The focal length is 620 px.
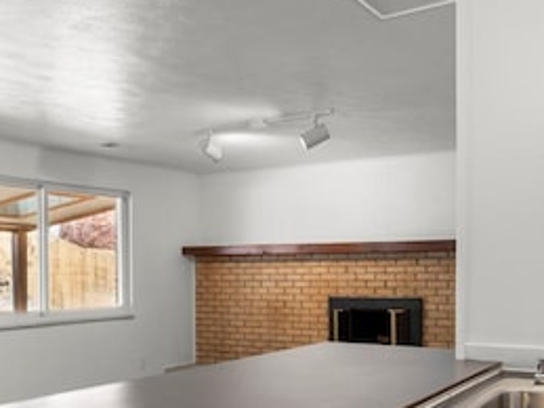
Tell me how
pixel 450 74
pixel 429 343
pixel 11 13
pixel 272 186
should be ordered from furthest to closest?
pixel 272 186 > pixel 429 343 > pixel 450 74 > pixel 11 13

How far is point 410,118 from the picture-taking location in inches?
177

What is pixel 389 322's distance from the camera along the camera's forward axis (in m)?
5.83

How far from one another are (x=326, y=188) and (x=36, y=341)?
305 centimetres

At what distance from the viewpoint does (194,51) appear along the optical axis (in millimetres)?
3190

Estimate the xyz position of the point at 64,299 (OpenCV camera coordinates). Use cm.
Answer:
(-193, 93, 620)

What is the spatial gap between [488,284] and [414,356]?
1.12 ft

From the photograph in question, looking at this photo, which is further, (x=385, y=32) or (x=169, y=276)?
(x=169, y=276)

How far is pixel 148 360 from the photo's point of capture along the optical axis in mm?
6705

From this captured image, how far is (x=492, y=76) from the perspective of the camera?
6.51 feet

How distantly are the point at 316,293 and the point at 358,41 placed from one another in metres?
3.79

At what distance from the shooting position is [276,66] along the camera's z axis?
11.1 ft

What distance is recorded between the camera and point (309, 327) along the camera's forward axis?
6.36 metres

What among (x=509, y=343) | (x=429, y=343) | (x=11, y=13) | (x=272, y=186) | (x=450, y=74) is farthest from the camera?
(x=272, y=186)

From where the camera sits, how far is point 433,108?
164 inches

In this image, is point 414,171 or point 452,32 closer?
point 452,32

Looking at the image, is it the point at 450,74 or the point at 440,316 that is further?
the point at 440,316

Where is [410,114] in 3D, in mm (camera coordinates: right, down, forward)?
(992, -620, 4370)

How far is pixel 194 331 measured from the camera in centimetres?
726

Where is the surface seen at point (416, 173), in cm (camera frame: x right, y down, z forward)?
(141, -29, 590)

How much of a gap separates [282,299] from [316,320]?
47 centimetres

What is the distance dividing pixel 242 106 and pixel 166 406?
3108 mm

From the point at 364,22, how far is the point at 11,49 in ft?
5.48
